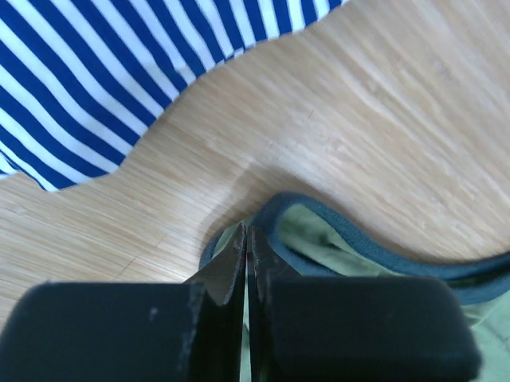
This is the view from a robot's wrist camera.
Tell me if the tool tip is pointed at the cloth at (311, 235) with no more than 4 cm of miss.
no
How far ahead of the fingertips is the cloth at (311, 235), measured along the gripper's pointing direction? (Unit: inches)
approx. 0.8 in
